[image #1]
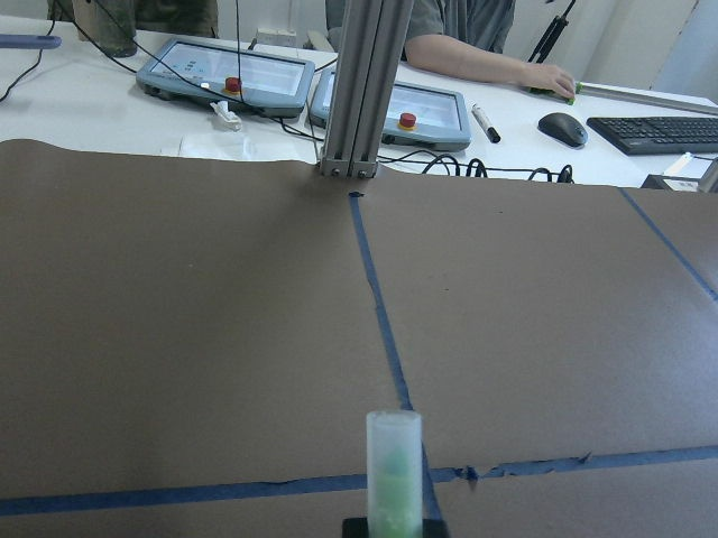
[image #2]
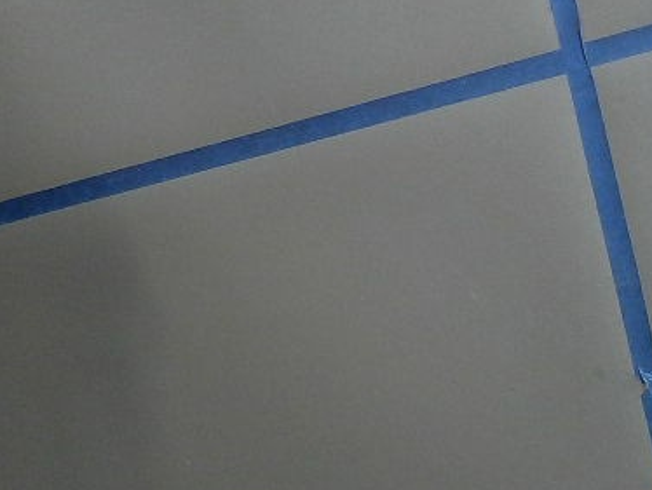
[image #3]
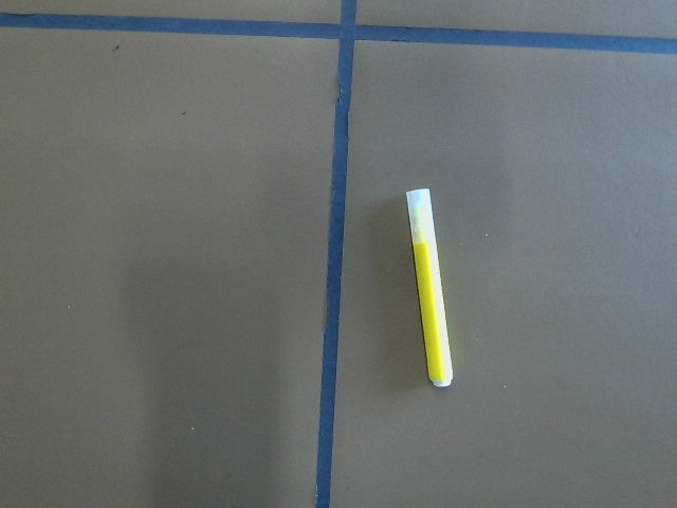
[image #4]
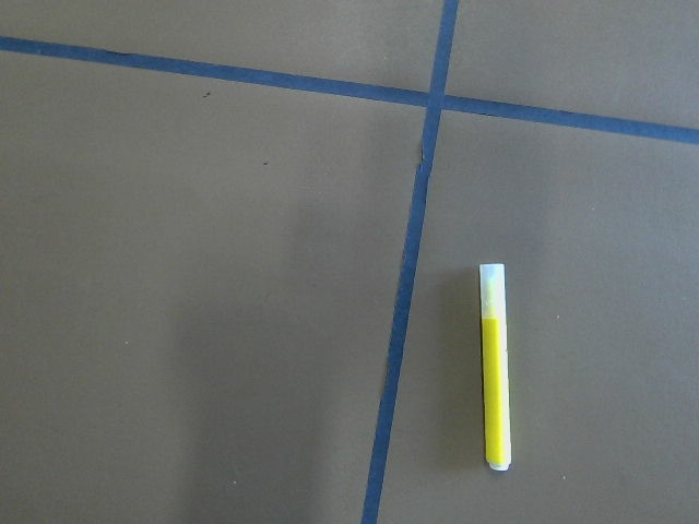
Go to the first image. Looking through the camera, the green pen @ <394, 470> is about 149 mm away.
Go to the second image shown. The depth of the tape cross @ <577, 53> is 320 mm.
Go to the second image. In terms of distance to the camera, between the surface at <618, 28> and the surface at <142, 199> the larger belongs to the surface at <142, 199>.
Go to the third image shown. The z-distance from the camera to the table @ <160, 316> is 343 mm.
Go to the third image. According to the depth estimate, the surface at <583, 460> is 337 mm from the camera.
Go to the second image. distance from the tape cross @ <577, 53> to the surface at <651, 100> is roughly 35 mm
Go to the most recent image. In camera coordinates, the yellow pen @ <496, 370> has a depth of 328 mm.
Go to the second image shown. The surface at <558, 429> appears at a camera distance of 328 mm.
